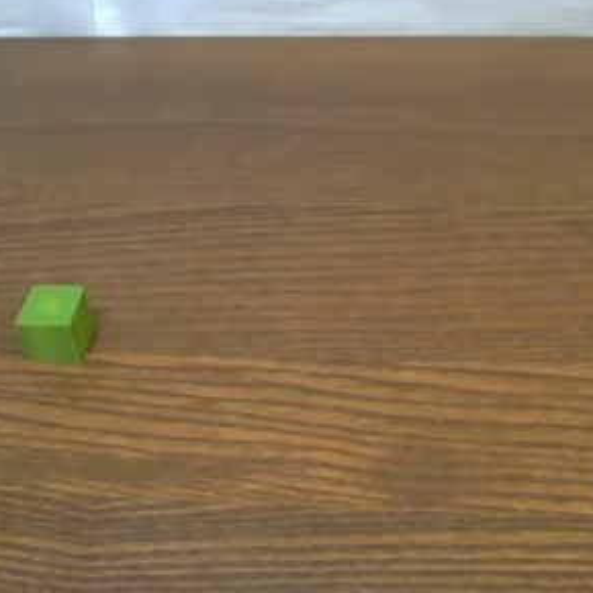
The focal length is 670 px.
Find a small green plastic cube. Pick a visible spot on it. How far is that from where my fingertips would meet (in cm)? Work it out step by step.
Where the fingertips would meet: pixel (283, 437), depth ≈ 9.9 cm
Small green plastic cube: pixel (54, 324), depth ≈ 31.4 cm
Forward = object depth − fingertip depth = 31.4 − 9.9 = 21.5 cm
Right of the fingertips ≈ -10.7 cm
Down from the fingertips ≈ 1.3 cm
Distance = √(forward² + right² + down²) = √(21.5² + (-10.7)² + 1.3²) = 24.1 cm
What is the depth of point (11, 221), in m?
0.42
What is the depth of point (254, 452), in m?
0.28
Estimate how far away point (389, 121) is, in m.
0.50
